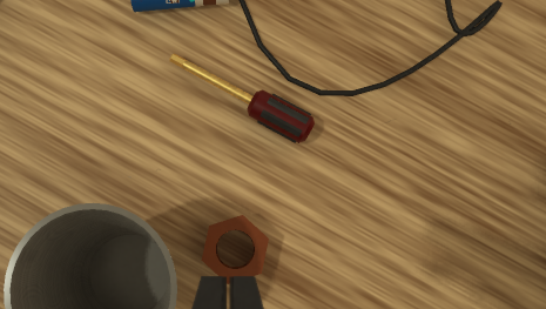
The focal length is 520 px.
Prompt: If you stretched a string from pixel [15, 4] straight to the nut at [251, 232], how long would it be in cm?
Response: Around 22.6 centimeters.

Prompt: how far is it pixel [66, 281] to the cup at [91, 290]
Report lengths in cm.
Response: Around 3.3 centimeters.

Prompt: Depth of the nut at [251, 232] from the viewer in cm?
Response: 32.1 centimeters or so.

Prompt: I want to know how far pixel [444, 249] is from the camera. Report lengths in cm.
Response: 34.9 centimeters, roughly.

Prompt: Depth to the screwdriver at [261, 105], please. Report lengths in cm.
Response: About 33.4 centimeters.

